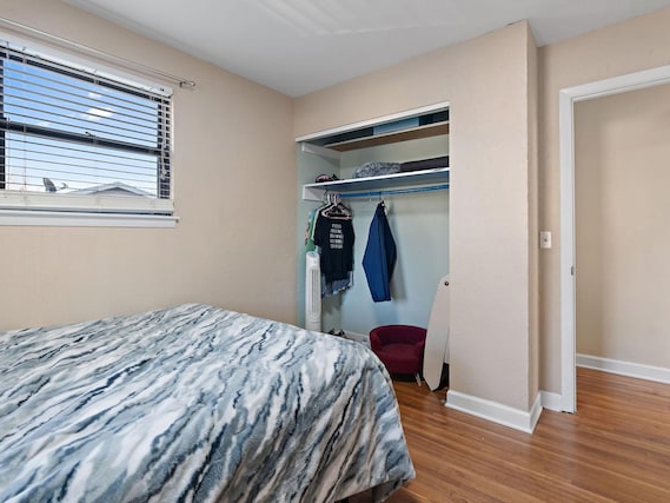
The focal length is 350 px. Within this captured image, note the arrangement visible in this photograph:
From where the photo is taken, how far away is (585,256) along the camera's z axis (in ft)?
9.75

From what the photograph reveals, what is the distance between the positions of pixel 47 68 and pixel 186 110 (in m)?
0.73

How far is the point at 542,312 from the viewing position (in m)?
2.28

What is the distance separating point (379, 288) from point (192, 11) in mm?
2312

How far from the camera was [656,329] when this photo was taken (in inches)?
105

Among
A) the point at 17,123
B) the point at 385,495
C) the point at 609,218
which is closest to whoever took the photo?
the point at 385,495

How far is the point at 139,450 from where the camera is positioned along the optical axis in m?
0.84

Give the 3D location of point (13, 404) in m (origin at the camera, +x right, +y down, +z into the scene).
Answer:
(-0.95, 0.45, 1.06)

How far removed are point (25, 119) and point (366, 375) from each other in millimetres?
2120

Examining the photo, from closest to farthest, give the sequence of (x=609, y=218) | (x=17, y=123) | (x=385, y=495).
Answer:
(x=385, y=495) < (x=17, y=123) < (x=609, y=218)

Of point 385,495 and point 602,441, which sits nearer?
point 385,495

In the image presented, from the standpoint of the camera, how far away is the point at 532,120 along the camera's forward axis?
2.10 metres

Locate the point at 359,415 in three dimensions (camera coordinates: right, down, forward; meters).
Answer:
(0.10, 0.64, 1.37)

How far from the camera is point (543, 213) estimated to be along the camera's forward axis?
2263 millimetres

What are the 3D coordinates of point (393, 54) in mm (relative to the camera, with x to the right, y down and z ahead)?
(410, -1360, 2418)

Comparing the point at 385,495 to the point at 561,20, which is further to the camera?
the point at 561,20

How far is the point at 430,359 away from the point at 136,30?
2902 mm

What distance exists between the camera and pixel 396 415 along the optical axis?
1462 millimetres

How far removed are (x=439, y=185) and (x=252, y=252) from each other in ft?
5.26

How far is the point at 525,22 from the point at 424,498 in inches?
98.8

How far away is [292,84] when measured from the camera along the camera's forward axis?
2.89m

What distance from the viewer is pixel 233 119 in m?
2.69

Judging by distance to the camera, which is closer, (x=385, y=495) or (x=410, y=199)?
(x=385, y=495)
